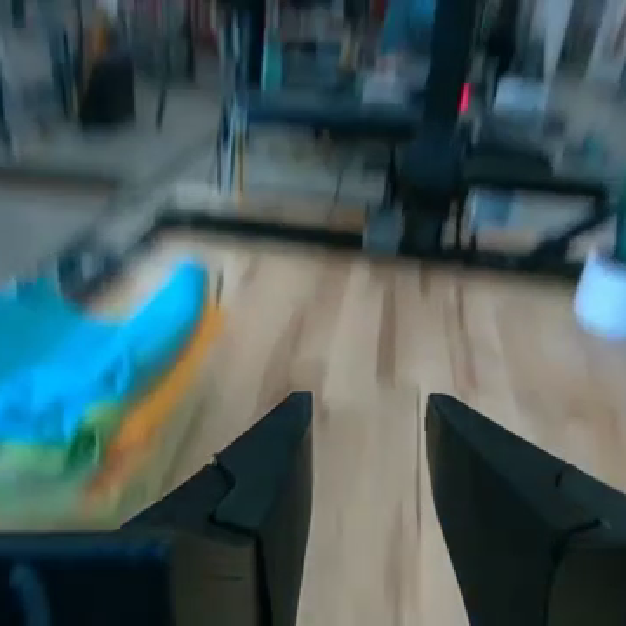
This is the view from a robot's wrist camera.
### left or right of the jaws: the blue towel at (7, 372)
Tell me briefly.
Going by the photo, left.

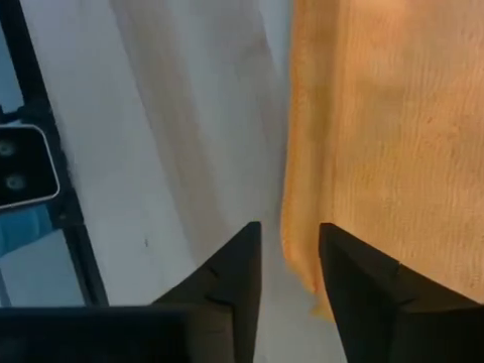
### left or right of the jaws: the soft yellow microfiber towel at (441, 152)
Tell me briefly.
Going by the photo, right.

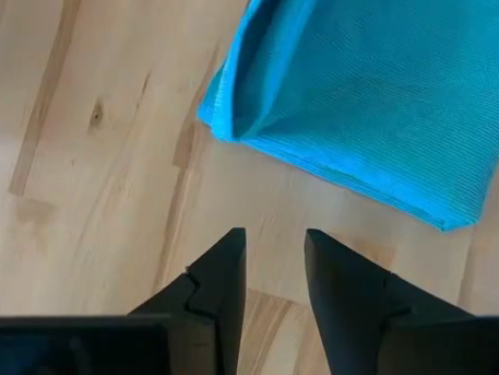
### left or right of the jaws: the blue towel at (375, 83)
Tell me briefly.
Going by the photo, right.

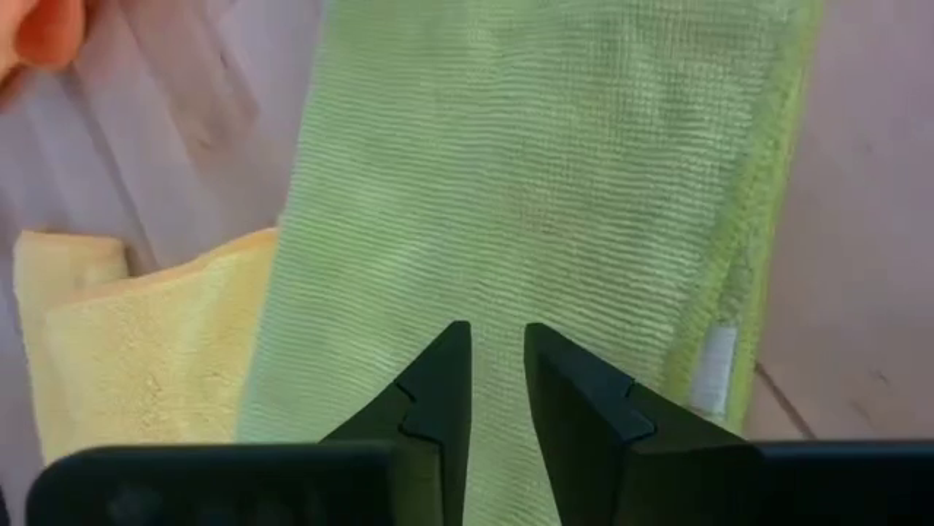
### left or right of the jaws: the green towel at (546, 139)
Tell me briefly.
Going by the photo, right.

